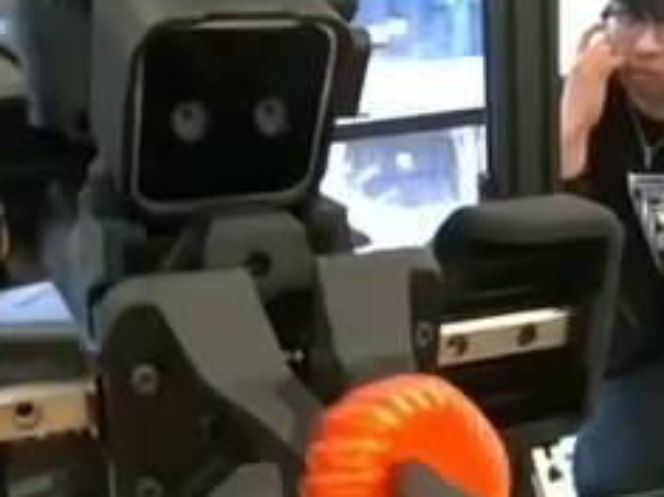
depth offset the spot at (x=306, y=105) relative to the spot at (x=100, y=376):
3.2 centimeters
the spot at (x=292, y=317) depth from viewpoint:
20.2 centimeters
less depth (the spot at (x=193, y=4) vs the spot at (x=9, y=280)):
the spot at (x=193, y=4)
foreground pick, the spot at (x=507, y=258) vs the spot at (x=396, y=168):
the spot at (x=507, y=258)
